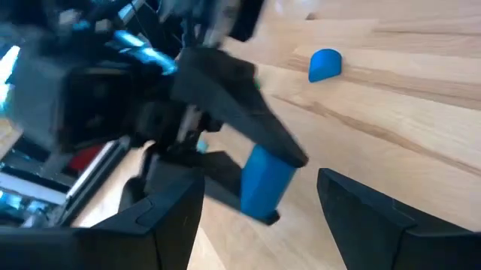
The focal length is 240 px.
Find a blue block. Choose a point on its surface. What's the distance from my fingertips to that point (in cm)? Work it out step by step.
Where the fingertips would meet: pixel (264, 179), depth ≈ 11.0 cm
Blue block: pixel (326, 60), depth ≈ 28.1 cm
Forward = object depth − fingertip depth = 28.1 − 11.0 = 17.1 cm
Right of the fingertips ≈ 8.7 cm
Down from the fingertips ≈ -10.8 cm
Distance = √(forward² + right² + down²) = √(17.1² + 8.7² + (-10.8)²) = 22.0 cm
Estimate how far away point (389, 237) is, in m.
0.064
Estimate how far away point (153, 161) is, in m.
0.150
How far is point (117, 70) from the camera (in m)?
0.133
